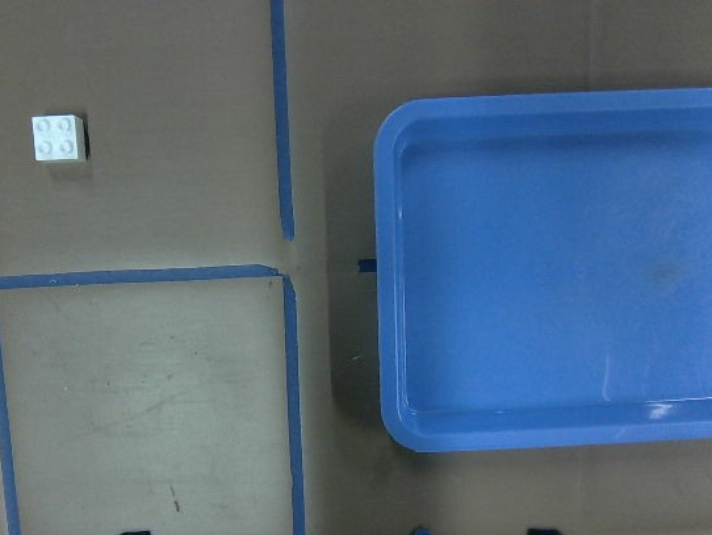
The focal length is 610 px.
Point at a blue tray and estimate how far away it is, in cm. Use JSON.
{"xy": [544, 220], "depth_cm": 48.2}
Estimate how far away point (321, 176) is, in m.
0.478
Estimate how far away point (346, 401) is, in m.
0.502
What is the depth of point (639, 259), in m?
0.486
